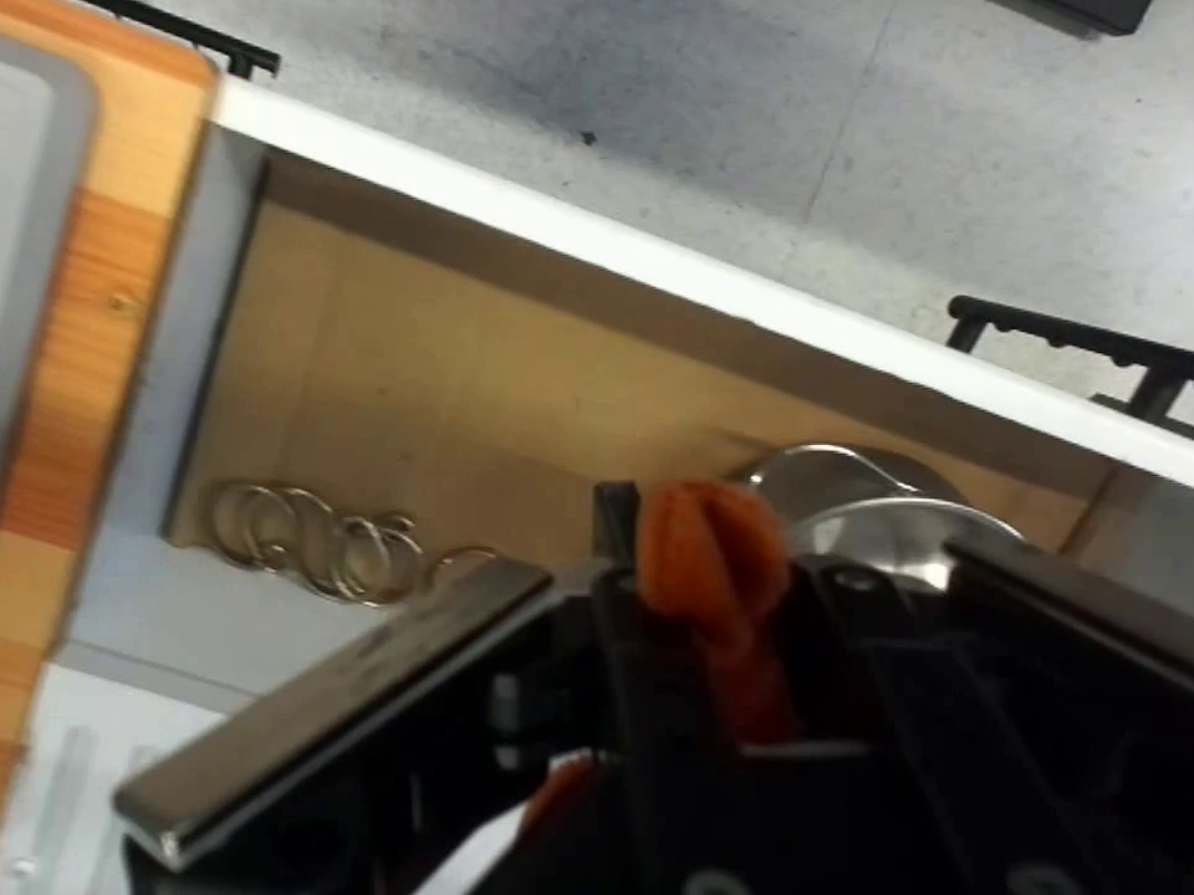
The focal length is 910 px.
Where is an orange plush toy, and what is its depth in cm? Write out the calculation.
Position in the image: (712, 561)
Edge pixels: (650, 612), (778, 609)
Size in pixels = √((778 - 650)² + (612 - 609)²) = 128 px
True size ≈ 1.7 cm
Distance = focal length × true size / size in pixels = 910 × 1.7 / 128 = 12.1 cm
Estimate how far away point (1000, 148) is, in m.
0.78
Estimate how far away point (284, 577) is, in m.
0.33
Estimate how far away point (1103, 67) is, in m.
0.77
